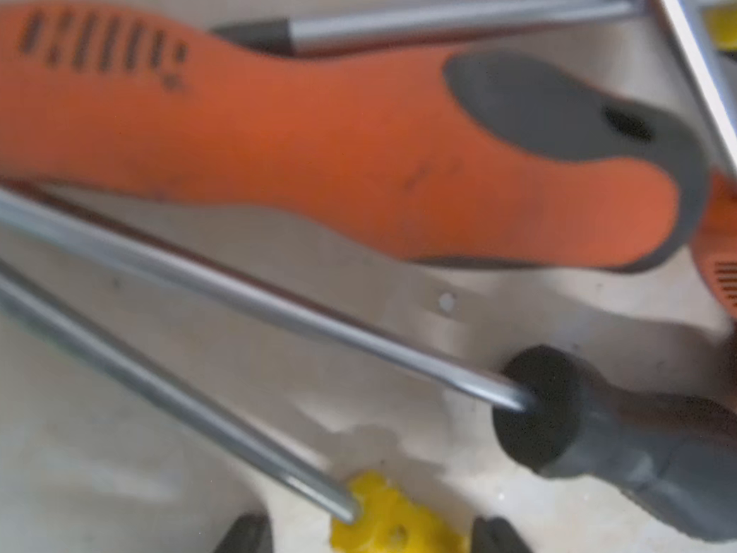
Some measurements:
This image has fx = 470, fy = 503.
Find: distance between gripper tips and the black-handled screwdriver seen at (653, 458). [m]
about 0.057 m
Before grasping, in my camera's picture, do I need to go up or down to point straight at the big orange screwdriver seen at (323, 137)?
up
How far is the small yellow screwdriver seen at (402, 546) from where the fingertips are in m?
about 0.010 m
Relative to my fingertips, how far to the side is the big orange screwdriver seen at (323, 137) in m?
left: 0.003 m
